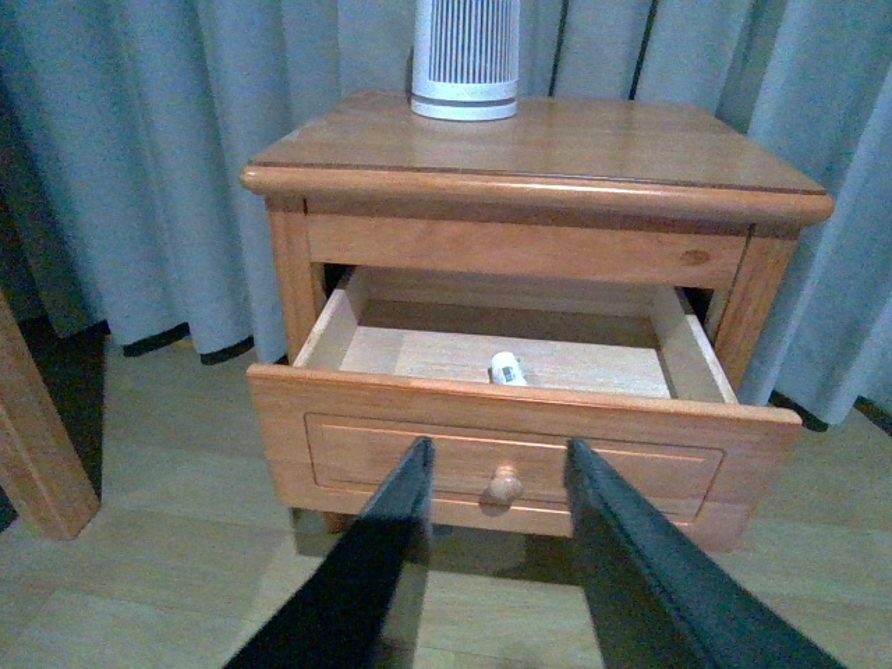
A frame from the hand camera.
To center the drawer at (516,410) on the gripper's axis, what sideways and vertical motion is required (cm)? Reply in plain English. In the gripper's frame, pointing the fingers straight at the drawer at (516,410) calls for a shift of 3.9 cm to the right and 15.7 cm down.
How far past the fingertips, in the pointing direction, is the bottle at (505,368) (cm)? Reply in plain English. Measured along the approach axis, the fingertips are short of the bottle at (505,368) by 36.3 cm.
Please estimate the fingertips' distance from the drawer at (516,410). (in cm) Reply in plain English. Straight-line range from the fingertips to the drawer at (516,410): 27.6 cm.
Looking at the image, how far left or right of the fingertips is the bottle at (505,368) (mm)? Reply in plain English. To line the gripper up with the bottle at (505,368), it needs to move 48 mm to the right.
